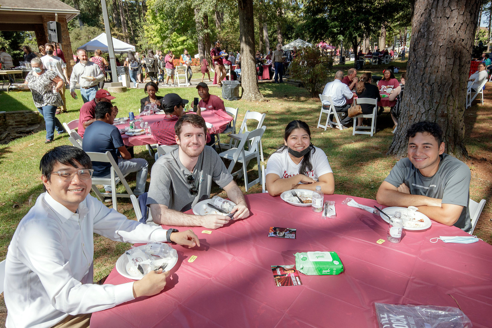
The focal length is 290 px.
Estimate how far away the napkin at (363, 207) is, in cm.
227.3
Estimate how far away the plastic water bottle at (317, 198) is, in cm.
220.7
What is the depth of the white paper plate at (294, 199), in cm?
245.1
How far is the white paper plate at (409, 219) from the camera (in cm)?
203.5
